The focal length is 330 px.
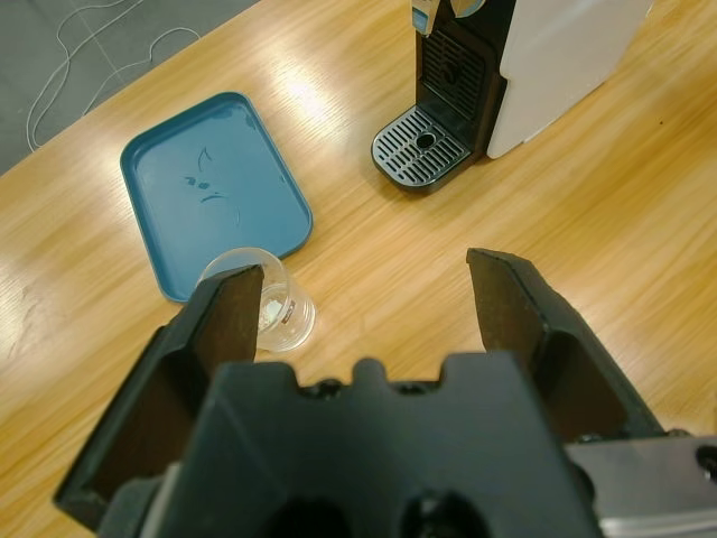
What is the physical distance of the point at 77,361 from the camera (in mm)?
330

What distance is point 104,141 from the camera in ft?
1.371

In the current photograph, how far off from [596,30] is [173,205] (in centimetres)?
43.1

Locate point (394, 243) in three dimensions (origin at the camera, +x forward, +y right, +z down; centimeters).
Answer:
(32.8, 2.9, -4.6)

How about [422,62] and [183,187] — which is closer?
[422,62]

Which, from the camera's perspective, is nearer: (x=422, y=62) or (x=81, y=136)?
(x=422, y=62)

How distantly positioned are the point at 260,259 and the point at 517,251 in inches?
9.03

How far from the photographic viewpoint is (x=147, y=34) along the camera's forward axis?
5.498ft

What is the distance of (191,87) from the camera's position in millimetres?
429

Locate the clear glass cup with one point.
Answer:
(264, 300)

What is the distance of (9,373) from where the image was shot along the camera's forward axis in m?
0.335

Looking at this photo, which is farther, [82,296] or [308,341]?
[82,296]

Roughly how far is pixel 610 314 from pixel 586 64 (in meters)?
0.224

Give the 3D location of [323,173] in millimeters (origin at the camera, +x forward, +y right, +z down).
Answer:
(365, -47, -129)

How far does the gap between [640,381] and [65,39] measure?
284.6 cm

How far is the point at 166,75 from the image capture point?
1.448ft

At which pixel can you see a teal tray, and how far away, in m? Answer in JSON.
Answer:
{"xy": [213, 185], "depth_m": 0.375}

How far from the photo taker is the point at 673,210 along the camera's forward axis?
0.998 ft

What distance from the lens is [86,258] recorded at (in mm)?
367
